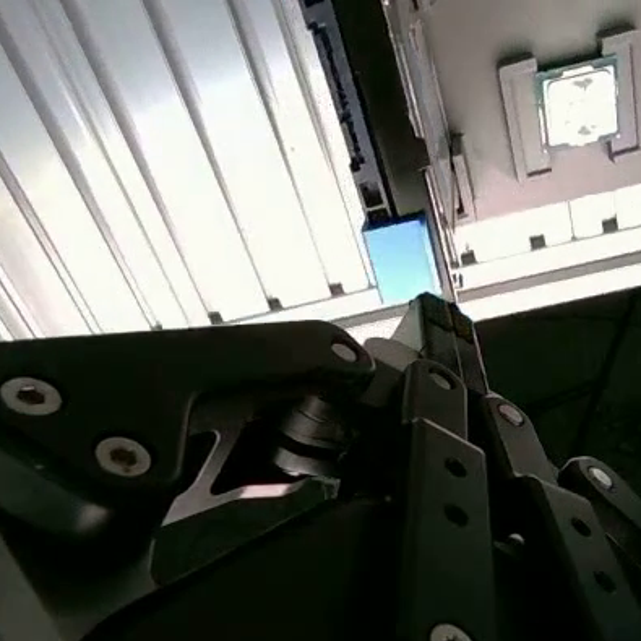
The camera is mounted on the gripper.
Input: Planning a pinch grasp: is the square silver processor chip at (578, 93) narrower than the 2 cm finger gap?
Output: No.
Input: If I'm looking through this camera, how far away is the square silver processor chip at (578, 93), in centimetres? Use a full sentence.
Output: The square silver processor chip at (578, 93) lies at roughly 30 cm from the camera.
